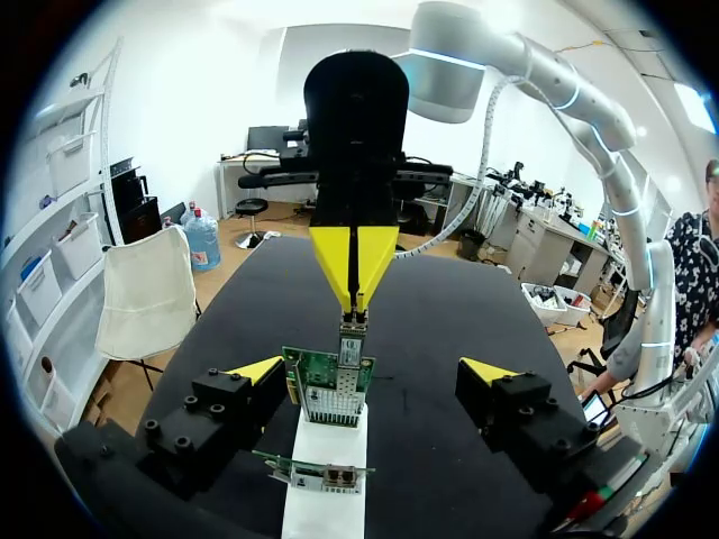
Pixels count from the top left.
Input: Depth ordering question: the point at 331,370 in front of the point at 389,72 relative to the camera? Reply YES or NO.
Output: NO
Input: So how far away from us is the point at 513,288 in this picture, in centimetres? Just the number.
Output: 53.6
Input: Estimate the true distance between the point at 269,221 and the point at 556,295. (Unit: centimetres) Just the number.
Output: 299.0
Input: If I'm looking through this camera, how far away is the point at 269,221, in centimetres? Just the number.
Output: 246.5
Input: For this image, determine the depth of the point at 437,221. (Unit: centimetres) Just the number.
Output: 269.5
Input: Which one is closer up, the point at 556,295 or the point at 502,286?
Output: point at 502,286
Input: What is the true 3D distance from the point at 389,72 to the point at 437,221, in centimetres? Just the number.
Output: 275.5
